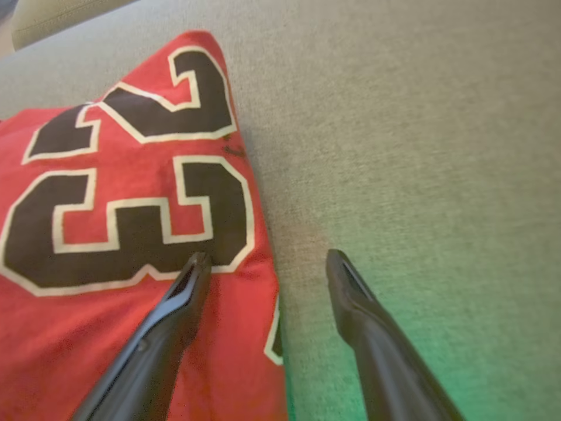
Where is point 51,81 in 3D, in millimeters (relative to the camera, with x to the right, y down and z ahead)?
(-184, -104, 225)

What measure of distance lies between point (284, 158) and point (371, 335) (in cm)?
8.5

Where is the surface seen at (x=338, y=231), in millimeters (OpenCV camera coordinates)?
(22, 8, 112)

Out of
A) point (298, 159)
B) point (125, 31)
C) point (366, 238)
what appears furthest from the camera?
point (125, 31)

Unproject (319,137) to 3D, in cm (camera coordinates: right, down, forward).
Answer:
(1.8, -3.3, 13.5)

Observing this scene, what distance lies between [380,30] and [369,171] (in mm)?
88

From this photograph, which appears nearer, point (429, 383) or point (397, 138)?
point (429, 383)

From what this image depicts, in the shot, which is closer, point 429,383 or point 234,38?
point 429,383

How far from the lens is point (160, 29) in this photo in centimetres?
22.1

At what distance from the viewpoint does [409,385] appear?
59 mm

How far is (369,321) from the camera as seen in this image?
0.076 metres

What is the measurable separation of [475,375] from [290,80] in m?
0.148

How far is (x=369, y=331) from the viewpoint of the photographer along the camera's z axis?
74mm

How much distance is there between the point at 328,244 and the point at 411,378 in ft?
0.186

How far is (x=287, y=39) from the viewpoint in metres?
0.175

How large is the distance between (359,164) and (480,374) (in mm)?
84

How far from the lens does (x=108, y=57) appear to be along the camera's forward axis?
0.720 feet

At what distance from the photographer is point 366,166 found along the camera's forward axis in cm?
12.4

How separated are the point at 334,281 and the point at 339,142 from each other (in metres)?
0.067

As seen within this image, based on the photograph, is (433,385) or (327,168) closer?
(433,385)

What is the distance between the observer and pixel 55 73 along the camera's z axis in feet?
0.758

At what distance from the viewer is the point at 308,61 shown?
0.161 m

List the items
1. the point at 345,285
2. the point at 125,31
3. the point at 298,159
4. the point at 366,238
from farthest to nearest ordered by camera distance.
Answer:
the point at 125,31, the point at 298,159, the point at 366,238, the point at 345,285
